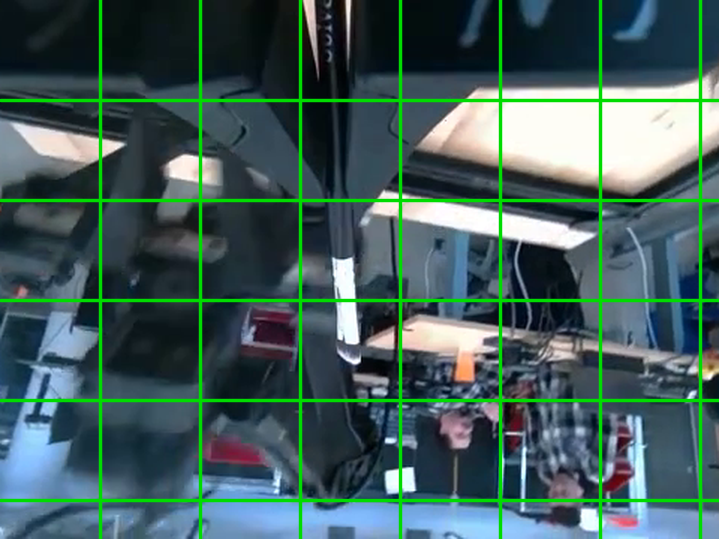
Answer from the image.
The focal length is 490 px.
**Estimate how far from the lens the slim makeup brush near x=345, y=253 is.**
I'd say 0.11 m.

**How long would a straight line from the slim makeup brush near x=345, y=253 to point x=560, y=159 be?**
It comes to 0.46 m.

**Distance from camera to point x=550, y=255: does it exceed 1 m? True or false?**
True

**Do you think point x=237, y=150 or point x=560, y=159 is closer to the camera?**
That's point x=237, y=150.

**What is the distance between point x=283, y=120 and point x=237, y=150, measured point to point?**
My estimate is 0.01 m.

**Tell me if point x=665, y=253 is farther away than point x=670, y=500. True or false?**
False

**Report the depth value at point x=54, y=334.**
Around 3.82 m.

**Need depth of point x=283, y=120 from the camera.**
Roughly 0.07 m from the viewpoint.

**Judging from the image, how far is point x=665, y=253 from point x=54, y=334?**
About 4.21 m.

